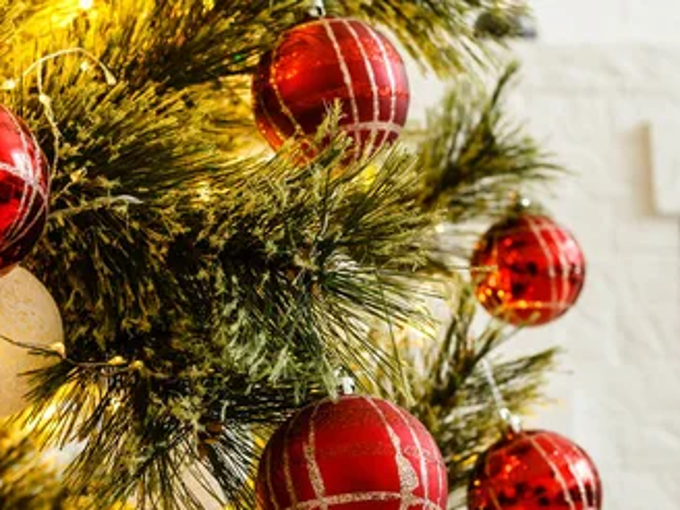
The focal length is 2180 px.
Checking: how far is the ornament hanging loop at (500, 399) from my camera right now?
Approx. 47.1 inches.
What's the z-distance of the surface at (119, 309) from the camera?
Approx. 35.7 inches.
How far does the camera sit from the surface at (490, 496)?
Approx. 44.2 inches.
